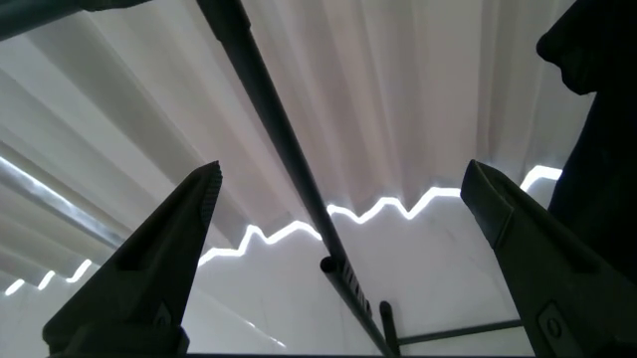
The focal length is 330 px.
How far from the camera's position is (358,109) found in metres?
1.02

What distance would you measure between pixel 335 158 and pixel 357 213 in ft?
0.99

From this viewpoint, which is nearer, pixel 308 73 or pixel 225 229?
pixel 308 73

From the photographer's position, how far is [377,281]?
118.8cm

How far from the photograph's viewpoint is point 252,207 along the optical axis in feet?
4.47

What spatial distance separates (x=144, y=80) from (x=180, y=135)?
0.21 meters

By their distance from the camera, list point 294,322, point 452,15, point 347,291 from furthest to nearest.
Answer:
point 294,322
point 452,15
point 347,291

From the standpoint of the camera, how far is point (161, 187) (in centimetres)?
113.7

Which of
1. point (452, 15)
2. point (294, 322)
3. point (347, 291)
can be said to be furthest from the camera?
point (294, 322)

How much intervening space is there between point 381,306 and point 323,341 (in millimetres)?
231

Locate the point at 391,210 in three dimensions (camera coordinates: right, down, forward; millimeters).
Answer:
(319, 131, 1339)

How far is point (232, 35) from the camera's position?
224mm

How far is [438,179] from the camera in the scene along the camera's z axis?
51.45 inches

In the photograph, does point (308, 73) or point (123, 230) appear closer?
point (308, 73)

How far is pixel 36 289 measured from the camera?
153.3 cm

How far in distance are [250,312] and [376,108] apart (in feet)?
2.89

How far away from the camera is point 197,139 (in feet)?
3.41

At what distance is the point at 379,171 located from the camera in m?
1.27

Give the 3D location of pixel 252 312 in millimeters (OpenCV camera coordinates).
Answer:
(-236, 512, 1232)

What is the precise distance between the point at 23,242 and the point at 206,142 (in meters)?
0.91

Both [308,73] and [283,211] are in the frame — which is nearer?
[308,73]

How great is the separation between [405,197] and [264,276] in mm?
658

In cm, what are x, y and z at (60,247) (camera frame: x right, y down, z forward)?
(-106.8, 29.0, 135.5)
